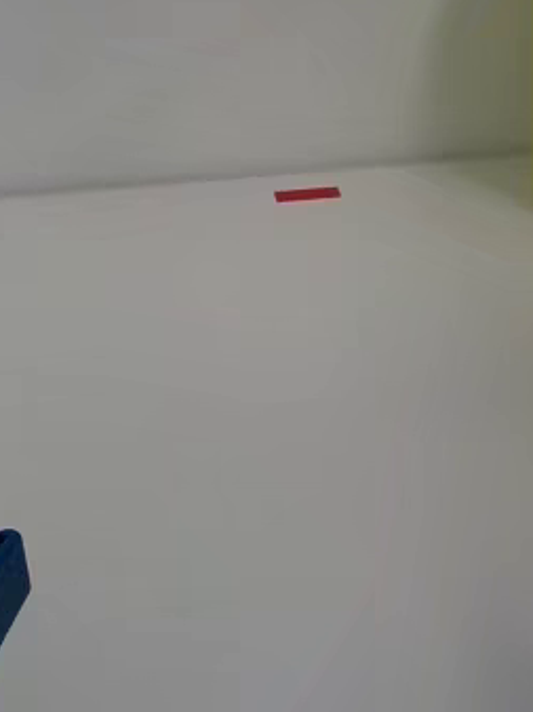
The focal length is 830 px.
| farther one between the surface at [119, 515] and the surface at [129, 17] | The surface at [129, 17] |
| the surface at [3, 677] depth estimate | 26.5 centimeters |
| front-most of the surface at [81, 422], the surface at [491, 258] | The surface at [81, 422] |
